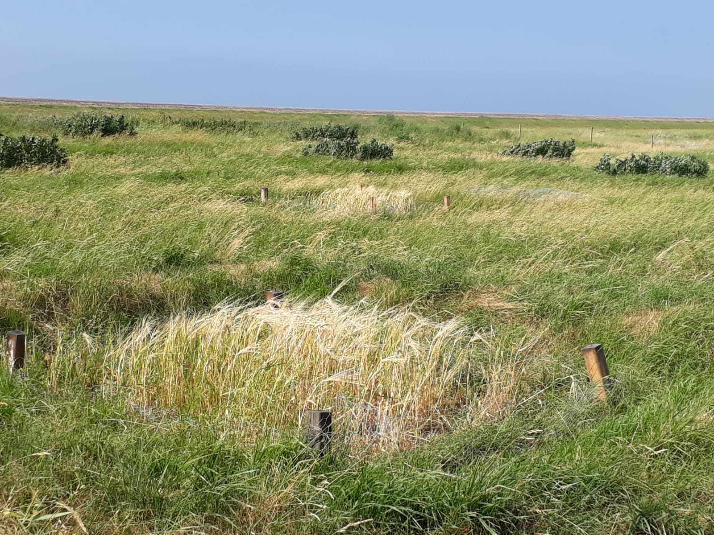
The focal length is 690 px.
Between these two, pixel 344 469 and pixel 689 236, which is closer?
pixel 344 469

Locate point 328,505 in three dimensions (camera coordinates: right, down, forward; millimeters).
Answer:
(-132, 1091, 3158)

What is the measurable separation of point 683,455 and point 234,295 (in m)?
4.45

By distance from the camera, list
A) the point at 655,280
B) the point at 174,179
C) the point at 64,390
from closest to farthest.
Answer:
the point at 64,390
the point at 655,280
the point at 174,179

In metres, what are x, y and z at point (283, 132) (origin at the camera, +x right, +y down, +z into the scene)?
(-3.27, -6.02, 30.75)

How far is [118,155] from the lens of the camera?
18.7 m

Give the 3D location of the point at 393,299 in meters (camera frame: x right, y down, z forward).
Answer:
(0.36, 0.32, 6.81)

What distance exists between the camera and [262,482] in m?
3.24

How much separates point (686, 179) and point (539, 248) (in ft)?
36.8

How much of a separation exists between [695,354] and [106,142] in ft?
67.2

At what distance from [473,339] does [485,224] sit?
5412 millimetres

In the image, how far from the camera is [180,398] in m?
4.60

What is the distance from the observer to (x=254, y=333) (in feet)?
17.0

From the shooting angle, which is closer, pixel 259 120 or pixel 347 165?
pixel 347 165

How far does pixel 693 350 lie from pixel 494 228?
4.61 m

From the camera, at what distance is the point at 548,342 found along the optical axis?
19.1ft

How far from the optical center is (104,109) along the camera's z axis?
1948 inches

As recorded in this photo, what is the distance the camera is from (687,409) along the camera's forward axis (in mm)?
4207

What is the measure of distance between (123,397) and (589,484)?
2.78 m

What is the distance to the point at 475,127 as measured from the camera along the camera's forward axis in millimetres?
47156

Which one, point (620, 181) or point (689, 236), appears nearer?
point (689, 236)

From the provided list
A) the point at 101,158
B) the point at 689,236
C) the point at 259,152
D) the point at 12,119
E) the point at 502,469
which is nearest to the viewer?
the point at 502,469

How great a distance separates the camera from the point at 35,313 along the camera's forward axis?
20.4ft
